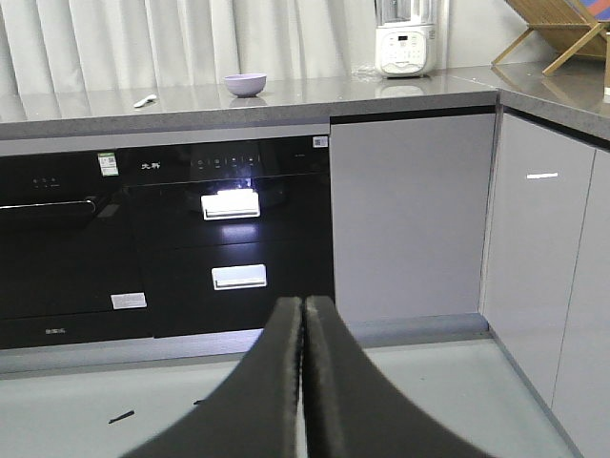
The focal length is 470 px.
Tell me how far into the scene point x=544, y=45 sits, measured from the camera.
6.0ft.
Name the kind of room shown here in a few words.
a kitchen
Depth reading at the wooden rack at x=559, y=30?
It's roughly 5.1ft from the lens.
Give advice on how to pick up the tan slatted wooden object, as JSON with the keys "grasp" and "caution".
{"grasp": "Close the gripper firmly on a solid part of the wooden frame", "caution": "Lift slowly and avoid pulling on the thin slats or knocking things nearby"}
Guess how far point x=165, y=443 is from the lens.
Estimated at 0.2ft.
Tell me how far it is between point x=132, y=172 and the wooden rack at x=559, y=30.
Around 4.6ft.
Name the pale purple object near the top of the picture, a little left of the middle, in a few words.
a bowl
